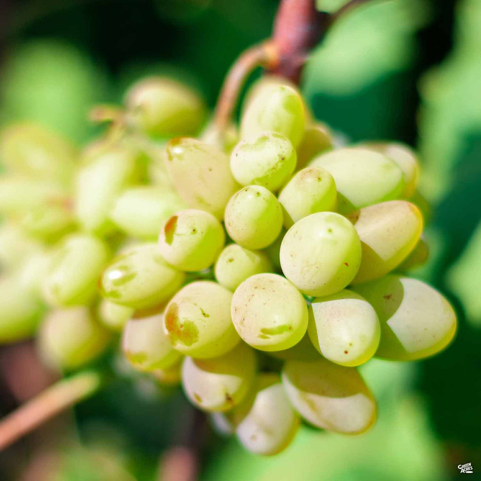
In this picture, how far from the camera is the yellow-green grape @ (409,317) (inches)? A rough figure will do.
6 inches.

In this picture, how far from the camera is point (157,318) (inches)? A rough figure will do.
7 inches.

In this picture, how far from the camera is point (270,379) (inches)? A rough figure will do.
7 inches.

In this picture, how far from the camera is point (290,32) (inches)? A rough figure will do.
7 inches.

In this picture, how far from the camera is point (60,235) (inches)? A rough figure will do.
8 inches.

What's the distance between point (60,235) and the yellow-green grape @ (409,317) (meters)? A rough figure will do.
0.09 meters.

